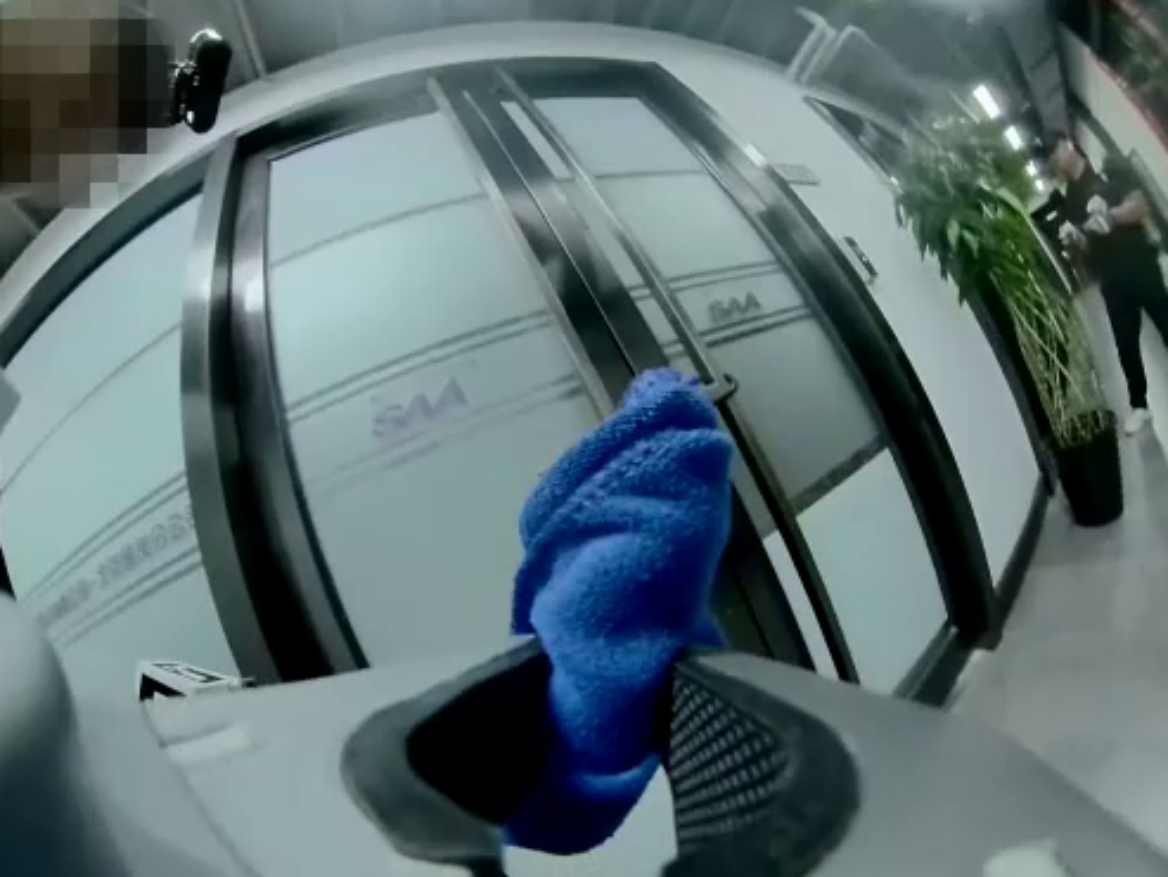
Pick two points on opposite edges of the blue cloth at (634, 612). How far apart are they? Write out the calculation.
Actual span ≈ 5.9 cm
Endpoints: (512, 605), (709, 617)
Span in pixels = √((709 - 512)² + (617 - 605)²) = 197 px
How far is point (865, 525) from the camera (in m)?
0.835
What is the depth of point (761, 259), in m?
0.969
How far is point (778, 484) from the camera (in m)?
0.677
